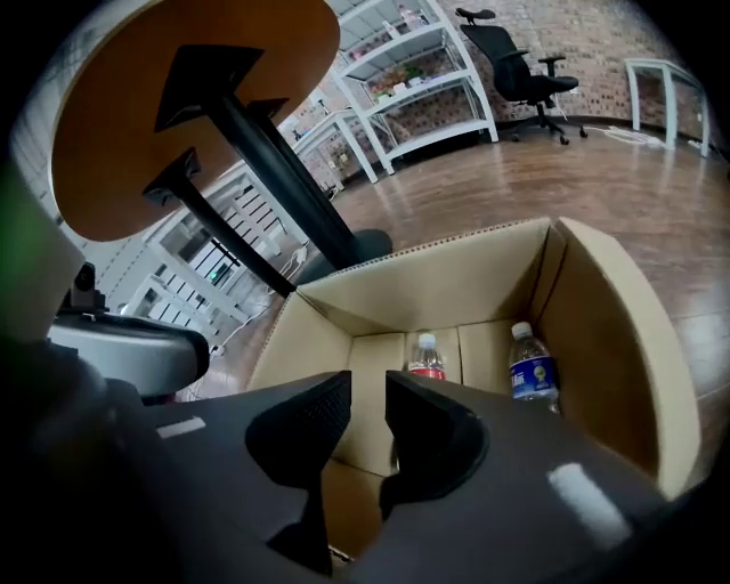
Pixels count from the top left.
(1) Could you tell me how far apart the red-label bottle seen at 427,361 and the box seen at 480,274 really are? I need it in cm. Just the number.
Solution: 16.3
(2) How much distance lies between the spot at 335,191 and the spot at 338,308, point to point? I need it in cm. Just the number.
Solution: 237.4
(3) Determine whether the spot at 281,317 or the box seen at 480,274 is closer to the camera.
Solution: box seen at 480,274
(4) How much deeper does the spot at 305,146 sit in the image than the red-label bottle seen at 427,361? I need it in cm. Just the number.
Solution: 110.3
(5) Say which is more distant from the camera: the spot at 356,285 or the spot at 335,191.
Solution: spot at 335,191
